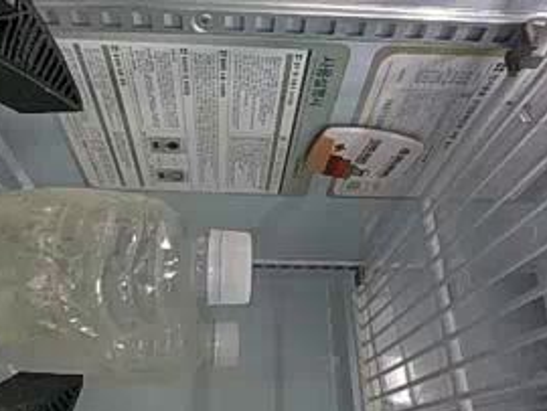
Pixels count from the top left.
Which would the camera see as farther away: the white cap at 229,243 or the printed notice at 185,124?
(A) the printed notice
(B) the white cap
(A) the printed notice
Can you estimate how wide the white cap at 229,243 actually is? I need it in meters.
0.016 m
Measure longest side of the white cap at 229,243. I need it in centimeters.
2.9 cm
